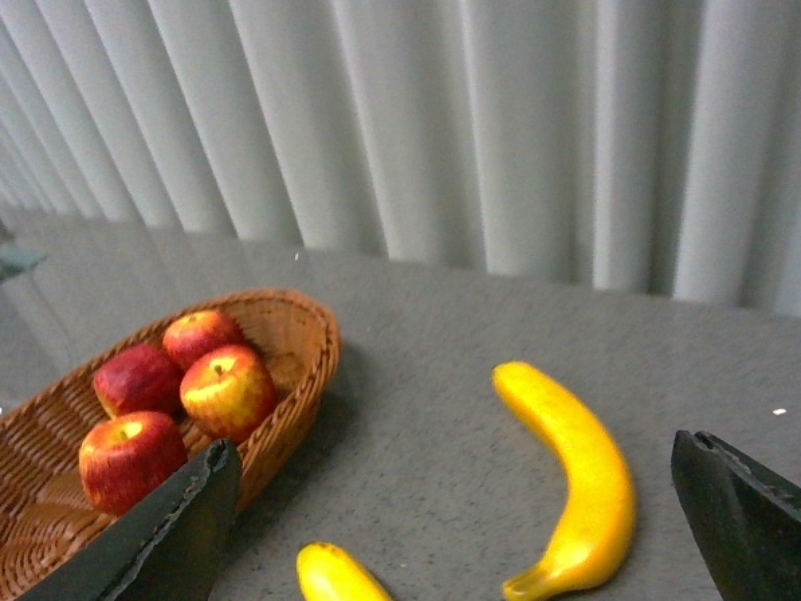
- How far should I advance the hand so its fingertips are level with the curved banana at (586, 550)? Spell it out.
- Eleven centimetres.
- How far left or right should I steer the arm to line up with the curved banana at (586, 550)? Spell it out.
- Nine centimetres to the right.
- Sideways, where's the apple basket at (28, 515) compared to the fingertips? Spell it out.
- Twenty-nine centimetres to the left.
